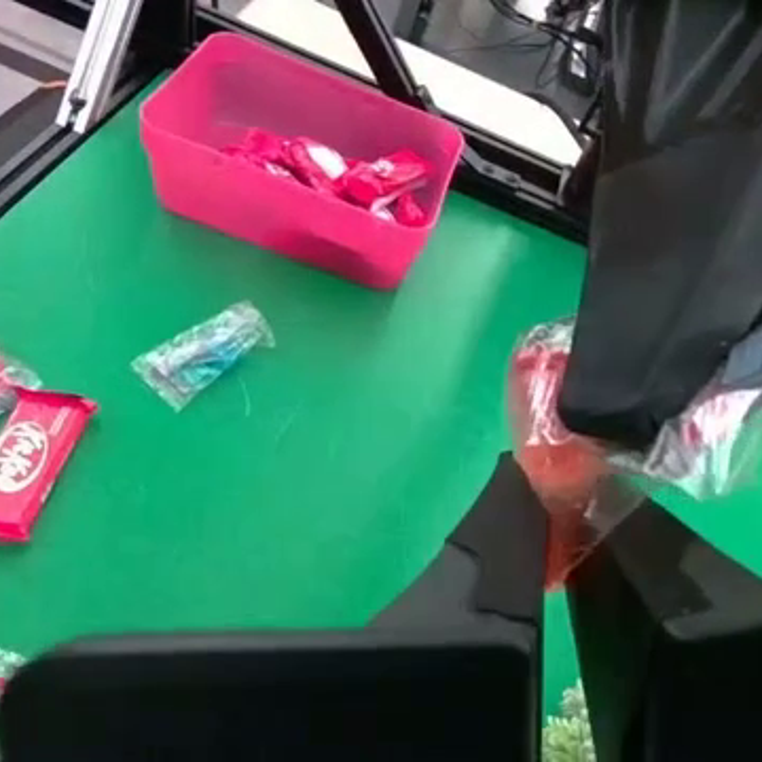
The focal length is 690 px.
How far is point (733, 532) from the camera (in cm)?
45.0
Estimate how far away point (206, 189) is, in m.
0.431
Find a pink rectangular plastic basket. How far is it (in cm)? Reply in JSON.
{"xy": [240, 87], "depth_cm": 51.0}
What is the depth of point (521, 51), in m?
2.111
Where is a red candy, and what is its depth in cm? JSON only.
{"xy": [9, 485], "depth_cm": 30.7}
